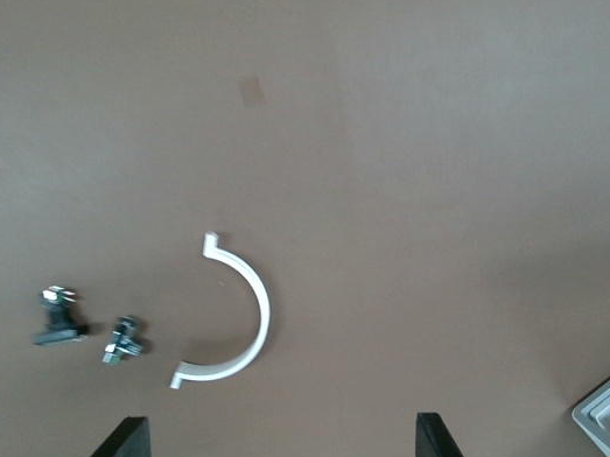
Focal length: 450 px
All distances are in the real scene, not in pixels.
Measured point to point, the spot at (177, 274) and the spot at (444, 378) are 36cm apart.
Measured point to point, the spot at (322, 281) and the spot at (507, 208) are 24cm apart.
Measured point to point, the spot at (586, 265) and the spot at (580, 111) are 18cm apart.
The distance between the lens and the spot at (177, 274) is 54cm.
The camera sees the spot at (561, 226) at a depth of 53cm.
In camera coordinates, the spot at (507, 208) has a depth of 53cm.
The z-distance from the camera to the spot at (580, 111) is 51cm.
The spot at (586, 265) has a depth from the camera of 54cm.
